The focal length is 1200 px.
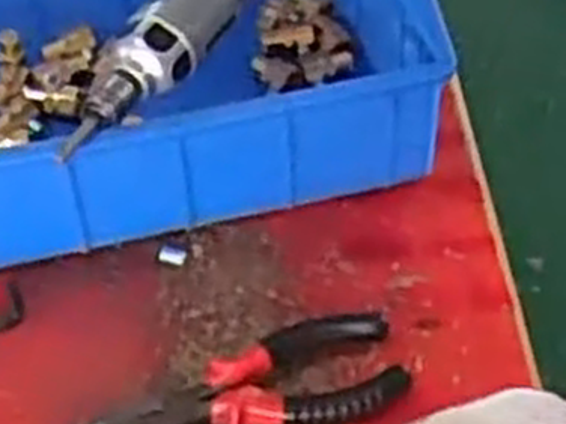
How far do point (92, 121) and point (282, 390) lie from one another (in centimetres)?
15.5

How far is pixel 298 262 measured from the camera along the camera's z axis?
0.617 m

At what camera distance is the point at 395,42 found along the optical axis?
688 millimetres

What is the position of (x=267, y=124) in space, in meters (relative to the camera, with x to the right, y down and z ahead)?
(-0.008, -0.043, 0.581)

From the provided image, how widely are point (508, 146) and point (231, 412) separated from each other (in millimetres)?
1270

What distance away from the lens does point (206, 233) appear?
2.055ft

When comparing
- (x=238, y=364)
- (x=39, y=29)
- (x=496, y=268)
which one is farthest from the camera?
(x=39, y=29)

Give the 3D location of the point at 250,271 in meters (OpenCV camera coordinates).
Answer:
(-0.016, 0.030, 0.614)

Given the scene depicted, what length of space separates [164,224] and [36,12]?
0.182 metres

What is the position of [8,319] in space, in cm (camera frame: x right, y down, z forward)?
(-13.5, 5.3, 59.4)

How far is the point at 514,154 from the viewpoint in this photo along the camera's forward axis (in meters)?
1.726

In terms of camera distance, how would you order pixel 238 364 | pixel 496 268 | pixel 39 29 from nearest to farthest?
pixel 238 364 < pixel 496 268 < pixel 39 29

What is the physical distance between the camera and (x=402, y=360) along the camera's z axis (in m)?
0.573

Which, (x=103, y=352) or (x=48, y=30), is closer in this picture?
(x=103, y=352)

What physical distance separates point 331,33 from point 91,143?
0.201 meters

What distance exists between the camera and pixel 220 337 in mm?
587

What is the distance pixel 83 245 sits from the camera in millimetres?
616

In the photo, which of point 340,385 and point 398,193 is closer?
point 340,385

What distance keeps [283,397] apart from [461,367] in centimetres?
8.9

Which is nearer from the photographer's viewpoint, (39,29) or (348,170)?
(348,170)

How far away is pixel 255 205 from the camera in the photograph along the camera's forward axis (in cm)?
62.9

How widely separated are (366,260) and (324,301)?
3.4cm

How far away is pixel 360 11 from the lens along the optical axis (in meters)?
0.716
